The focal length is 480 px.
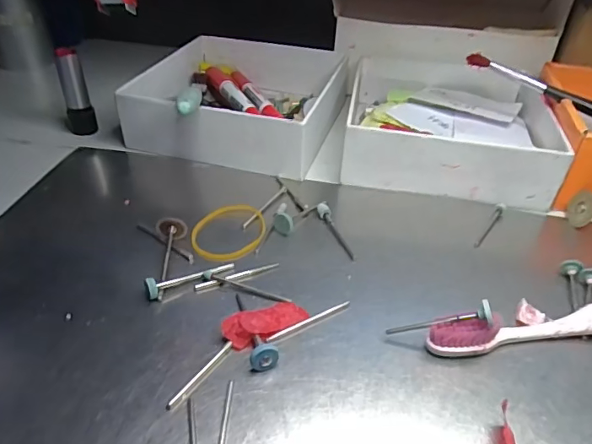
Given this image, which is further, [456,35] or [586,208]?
[456,35]

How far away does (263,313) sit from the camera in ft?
0.702

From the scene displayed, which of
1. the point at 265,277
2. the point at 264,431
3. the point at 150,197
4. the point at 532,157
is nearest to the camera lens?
the point at 264,431

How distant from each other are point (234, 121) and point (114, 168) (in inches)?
5.06

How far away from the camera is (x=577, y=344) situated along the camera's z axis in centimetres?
21.1

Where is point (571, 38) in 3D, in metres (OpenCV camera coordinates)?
(0.206, -0.137, 0.358)

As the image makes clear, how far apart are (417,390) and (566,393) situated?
0.059 metres

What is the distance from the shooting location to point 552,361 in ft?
0.664

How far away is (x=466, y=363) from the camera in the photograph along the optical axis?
0.201 m

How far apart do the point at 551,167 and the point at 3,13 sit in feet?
1.503

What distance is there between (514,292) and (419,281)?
0.202 ft

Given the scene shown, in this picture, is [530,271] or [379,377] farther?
[530,271]

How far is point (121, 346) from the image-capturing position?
8.01 inches

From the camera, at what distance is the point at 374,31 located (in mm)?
387

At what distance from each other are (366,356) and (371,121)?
7.47 inches

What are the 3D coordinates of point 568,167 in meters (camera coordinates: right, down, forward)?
(0.157, -0.031, 0.276)

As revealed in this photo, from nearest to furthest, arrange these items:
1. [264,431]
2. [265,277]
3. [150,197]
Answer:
[264,431] → [265,277] → [150,197]

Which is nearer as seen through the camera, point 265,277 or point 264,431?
point 264,431

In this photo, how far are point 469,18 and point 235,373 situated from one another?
0.413 metres

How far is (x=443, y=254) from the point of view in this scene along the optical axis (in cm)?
30.1

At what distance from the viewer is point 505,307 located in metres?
0.300

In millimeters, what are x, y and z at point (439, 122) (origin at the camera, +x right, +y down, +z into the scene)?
(100, -69, 335)

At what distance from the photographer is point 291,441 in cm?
17.2
